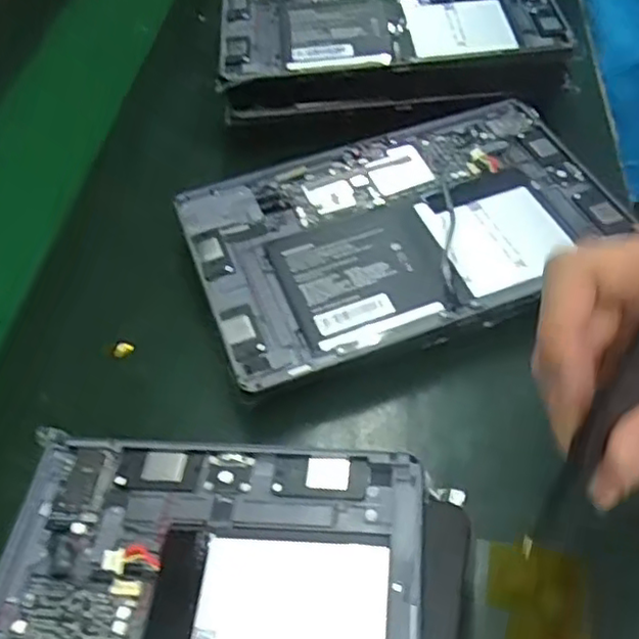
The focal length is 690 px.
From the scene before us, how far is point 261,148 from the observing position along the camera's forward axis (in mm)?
532

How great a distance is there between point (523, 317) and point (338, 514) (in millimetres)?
164

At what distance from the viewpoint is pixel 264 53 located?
20.76 inches

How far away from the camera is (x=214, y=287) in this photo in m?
0.410

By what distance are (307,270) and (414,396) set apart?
99 millimetres

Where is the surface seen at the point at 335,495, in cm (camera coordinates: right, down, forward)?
(0.7, 7.4, 28.6)

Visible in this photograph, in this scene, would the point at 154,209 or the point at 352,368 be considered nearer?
the point at 352,368

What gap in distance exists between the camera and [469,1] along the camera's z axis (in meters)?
0.547

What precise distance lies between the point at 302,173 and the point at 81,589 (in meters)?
0.296

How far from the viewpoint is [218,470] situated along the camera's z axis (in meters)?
0.300

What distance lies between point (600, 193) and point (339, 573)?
29.4cm

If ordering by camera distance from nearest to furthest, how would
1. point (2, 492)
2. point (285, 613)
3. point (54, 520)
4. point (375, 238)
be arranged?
1. point (285, 613)
2. point (54, 520)
3. point (2, 492)
4. point (375, 238)

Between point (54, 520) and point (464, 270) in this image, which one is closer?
point (54, 520)

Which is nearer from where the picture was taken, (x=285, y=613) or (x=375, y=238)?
(x=285, y=613)

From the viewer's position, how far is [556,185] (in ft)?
1.452

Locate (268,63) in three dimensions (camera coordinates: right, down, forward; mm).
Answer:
(-37, -189, 518)

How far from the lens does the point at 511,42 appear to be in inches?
19.78

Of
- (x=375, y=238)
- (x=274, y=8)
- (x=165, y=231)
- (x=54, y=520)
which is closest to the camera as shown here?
(x=54, y=520)

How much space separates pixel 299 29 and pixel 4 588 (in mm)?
445

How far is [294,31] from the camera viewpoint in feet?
1.789

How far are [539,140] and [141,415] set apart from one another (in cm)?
31.9

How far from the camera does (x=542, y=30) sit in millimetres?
515

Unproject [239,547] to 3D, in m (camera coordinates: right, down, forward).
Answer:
(-0.032, 0.091, 0.275)
